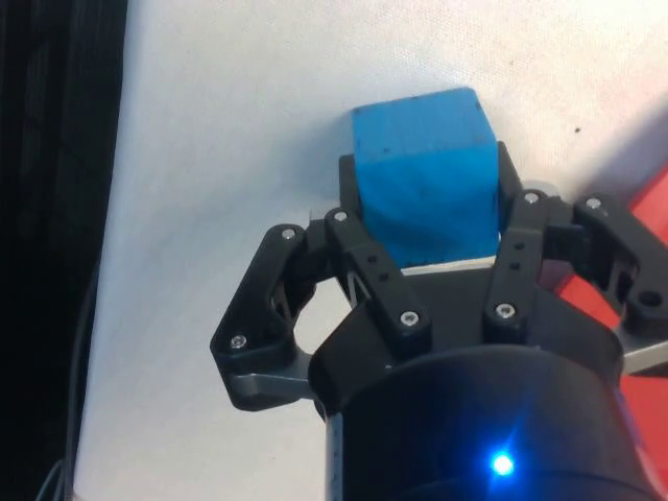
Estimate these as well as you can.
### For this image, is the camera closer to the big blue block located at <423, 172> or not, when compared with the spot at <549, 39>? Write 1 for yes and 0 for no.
1

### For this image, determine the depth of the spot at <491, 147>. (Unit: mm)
209 mm

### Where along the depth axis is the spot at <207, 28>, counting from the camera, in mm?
242 mm

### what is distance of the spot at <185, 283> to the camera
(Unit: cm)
31.7 cm

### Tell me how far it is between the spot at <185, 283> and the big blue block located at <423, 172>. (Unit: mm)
153 mm

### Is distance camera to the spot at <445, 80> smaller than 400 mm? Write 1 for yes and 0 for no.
1

